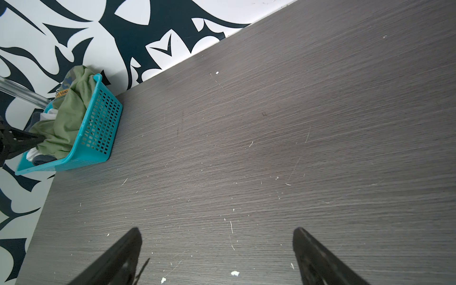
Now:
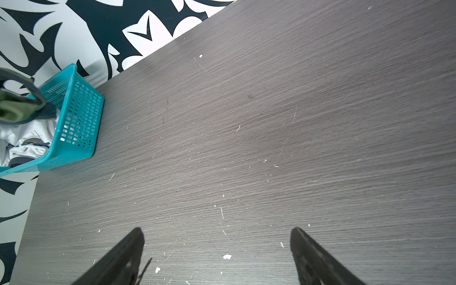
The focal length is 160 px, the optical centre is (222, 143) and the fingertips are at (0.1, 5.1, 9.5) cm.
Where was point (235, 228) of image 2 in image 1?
[244, 244]
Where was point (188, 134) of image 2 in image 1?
[202, 146]
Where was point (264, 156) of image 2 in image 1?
[277, 173]
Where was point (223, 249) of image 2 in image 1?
[231, 265]
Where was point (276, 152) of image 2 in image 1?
[288, 170]
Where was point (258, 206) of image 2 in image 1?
[268, 223]
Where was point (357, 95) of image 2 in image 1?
[372, 120]
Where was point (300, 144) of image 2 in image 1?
[313, 164]
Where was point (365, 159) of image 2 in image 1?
[381, 184]
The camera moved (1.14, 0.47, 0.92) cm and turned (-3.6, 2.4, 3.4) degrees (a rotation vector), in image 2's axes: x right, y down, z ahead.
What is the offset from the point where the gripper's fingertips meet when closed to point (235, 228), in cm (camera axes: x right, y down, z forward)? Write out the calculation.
Match in image 1: (244, 244)
Lens distortion: small
Corrected for the turn = (244, 244) rotated by (3.6, -2.4, -3.4) degrees = (242, 229)
Shift in x = 242 - 235 = 7 px, too small to triangulate
Depth by eye ~ 24.3 cm
Right of the camera ~ 2.0 cm
Down from the camera ~ 12.1 cm
Offset = (right, down, depth) - fingertips = (2.0, 12.1, 24.3) - (0.1, 5.1, 9.5) = (1.9, 7.0, 14.8) cm
Would the fingertips close on that exact spot? no
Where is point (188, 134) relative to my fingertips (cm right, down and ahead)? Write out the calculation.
Match in image 1: (202, 146)
Lens distortion: small
Corrected for the turn = (202, 146) rotated by (3.6, -2.4, -3.4) degrees = (195, 137)
Shift in x = 195 - 188 = 7 px, too small to triangulate
Depth by eye ~ 33.7 cm
Right of the camera ~ -7.1 cm
Down from the camera ~ -1.6 cm
Offset = (right, down, depth) - fingertips = (-7.1, -1.6, 33.7) - (0.1, 5.1, 9.5) = (-7.2, -6.7, 24.2) cm
Would the fingertips close on that exact spot? no
